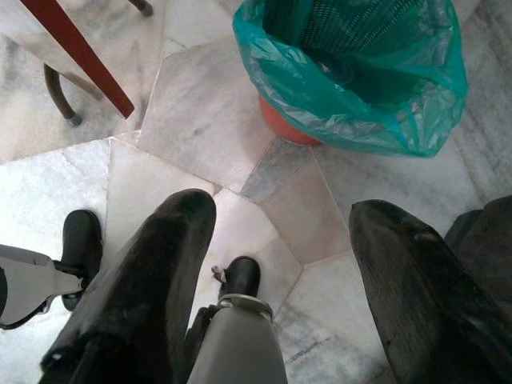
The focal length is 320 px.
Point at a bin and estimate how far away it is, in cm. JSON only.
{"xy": [352, 72], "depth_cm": 60.9}
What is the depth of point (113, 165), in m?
0.651
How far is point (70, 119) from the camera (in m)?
0.634
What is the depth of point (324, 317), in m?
0.637
